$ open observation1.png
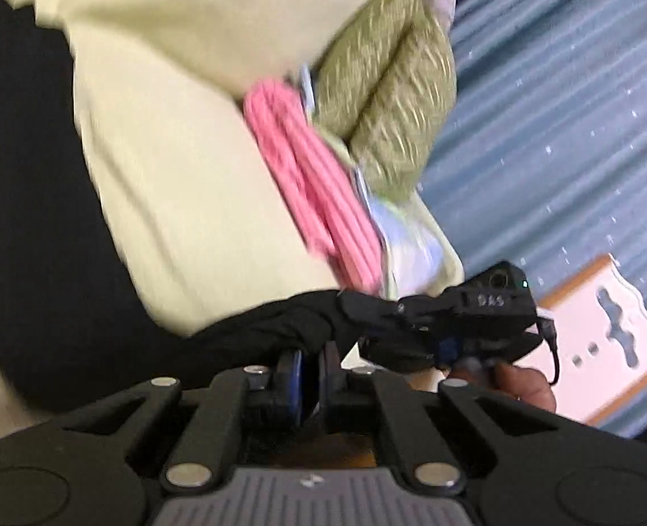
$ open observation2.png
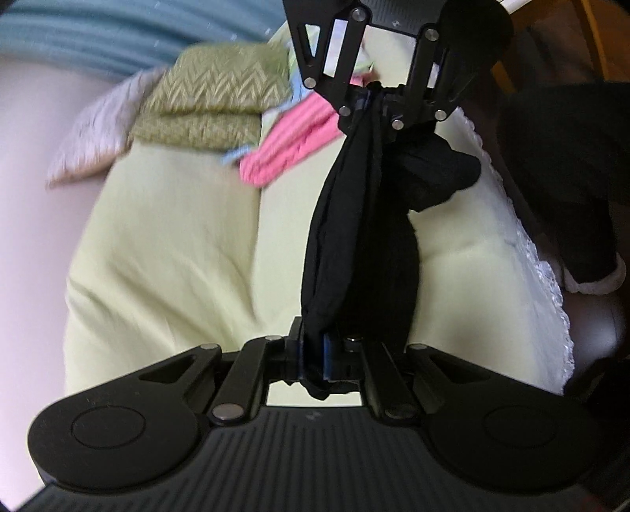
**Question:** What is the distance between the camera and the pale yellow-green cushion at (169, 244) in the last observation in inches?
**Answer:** Depth: 24.9 inches.

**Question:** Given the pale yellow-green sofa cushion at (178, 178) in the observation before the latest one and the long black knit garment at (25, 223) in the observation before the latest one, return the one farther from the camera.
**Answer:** The pale yellow-green sofa cushion is more distant.

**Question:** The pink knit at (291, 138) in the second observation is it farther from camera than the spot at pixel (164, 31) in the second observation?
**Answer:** nope

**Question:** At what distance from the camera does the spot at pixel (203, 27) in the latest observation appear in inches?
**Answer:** Roughly 32.0 inches from the viewpoint.

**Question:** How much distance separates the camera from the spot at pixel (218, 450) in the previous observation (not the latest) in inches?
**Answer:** Somewhere near 2.6 inches.

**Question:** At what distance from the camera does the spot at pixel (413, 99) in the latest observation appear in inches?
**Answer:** Roughly 5.6 inches from the viewpoint.

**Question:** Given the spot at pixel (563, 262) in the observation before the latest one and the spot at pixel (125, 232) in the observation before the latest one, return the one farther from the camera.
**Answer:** The spot at pixel (563, 262) in the observation before the latest one is deeper.

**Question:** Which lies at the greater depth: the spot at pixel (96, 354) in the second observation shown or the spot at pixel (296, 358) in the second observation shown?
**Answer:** The farther one is the spot at pixel (96, 354) in the second observation shown.

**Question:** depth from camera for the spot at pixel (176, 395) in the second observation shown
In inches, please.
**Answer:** About 2.4 inches.

